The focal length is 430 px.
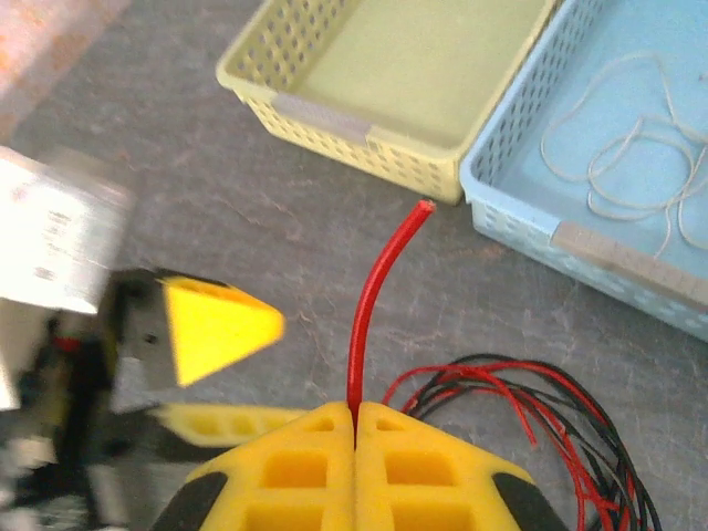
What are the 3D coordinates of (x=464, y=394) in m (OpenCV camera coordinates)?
(0.069, 0.087, 0.283)

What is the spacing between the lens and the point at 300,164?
1.269 feet

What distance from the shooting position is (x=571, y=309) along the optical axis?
293 mm

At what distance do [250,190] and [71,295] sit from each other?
27.3 centimetres

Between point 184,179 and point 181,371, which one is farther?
point 184,179

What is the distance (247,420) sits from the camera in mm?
138

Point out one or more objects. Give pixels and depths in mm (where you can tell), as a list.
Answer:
- green basket (387,66): 400 mm
- red cable (362,321)

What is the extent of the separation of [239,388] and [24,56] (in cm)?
53.4

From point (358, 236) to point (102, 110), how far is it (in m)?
0.346

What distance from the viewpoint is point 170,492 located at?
11.5 centimetres

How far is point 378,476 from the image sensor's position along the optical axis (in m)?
0.063

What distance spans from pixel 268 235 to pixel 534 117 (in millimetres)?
233

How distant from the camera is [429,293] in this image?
31.9cm

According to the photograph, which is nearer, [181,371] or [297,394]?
[181,371]

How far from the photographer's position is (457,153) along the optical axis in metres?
0.259

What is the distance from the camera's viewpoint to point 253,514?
2.28 inches

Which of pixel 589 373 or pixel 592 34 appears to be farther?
pixel 592 34

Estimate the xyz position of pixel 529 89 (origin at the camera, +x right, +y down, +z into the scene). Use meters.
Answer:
(0.114, -0.116, 0.287)
